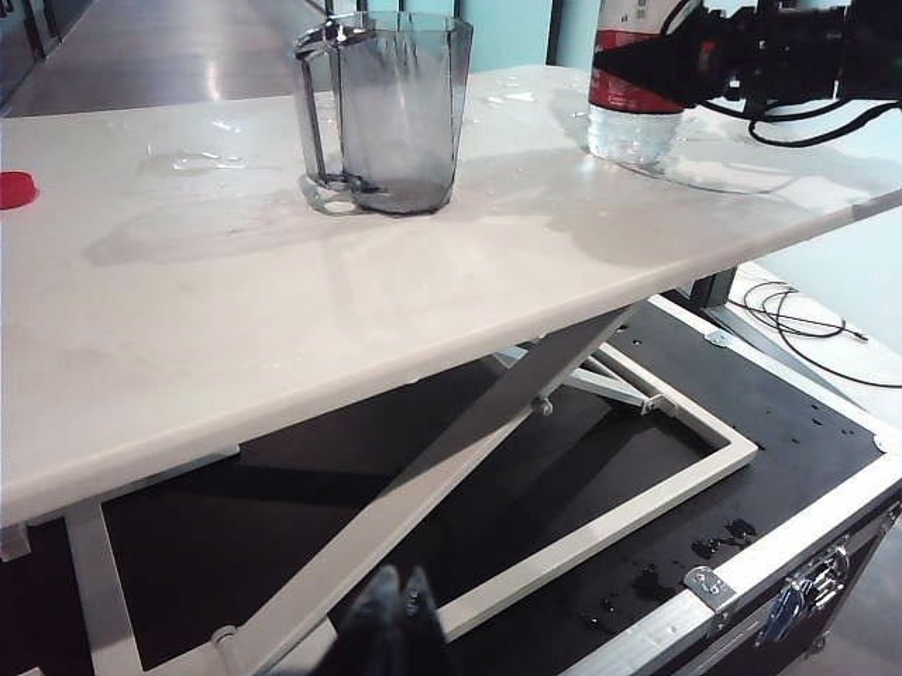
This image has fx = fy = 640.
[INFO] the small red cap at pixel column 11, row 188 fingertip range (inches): 16
